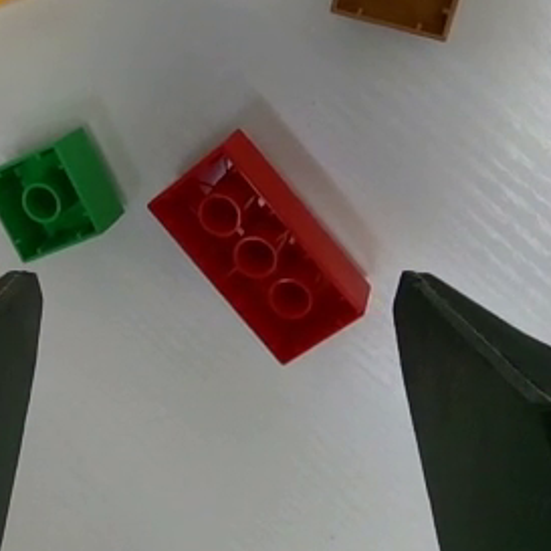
### If a spotlight sweeping sideways lit the green brick seen at (51,196) first and then the red lego seen at (231,210), which way was it moving, left or right?
Options: left | right
right

### Suppose each object is pasted where the other one was. Is the red lego seen at (231,210) now to the right or left of the green brick seen at (51,196)?
Options: left | right
left

